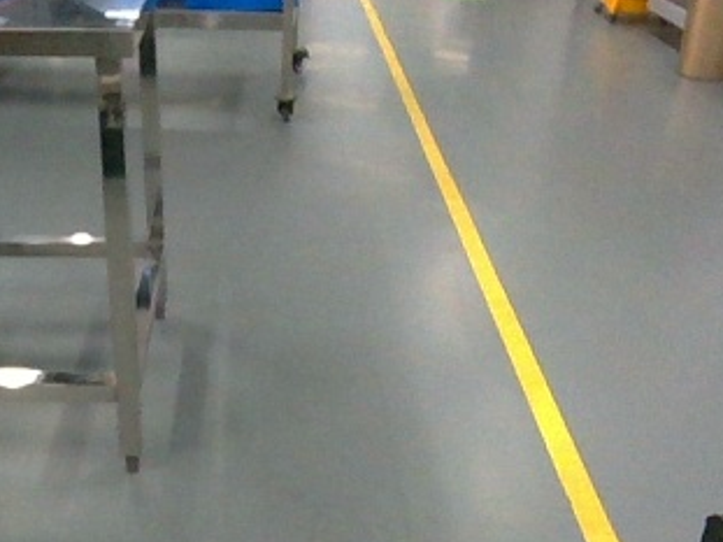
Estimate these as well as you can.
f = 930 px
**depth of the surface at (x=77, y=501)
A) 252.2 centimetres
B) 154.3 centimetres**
B)

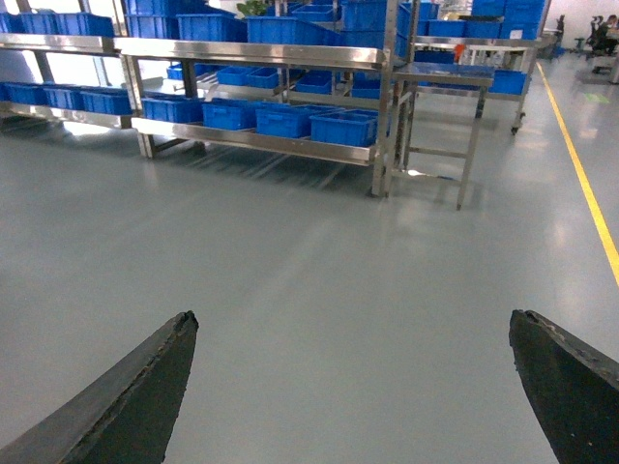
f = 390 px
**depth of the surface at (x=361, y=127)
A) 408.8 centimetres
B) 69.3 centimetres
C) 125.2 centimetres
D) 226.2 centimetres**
D)

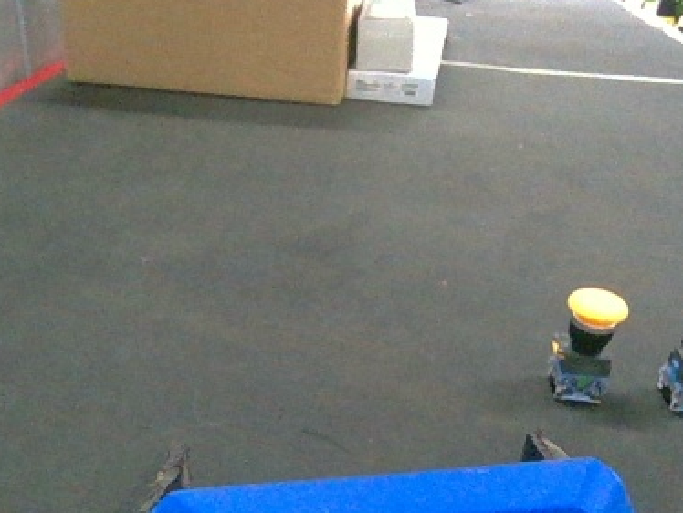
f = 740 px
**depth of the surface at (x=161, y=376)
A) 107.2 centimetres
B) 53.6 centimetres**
B)

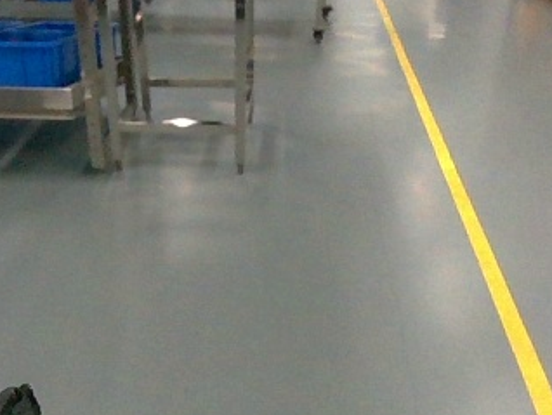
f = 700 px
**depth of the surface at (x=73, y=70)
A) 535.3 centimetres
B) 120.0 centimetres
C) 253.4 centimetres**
C)

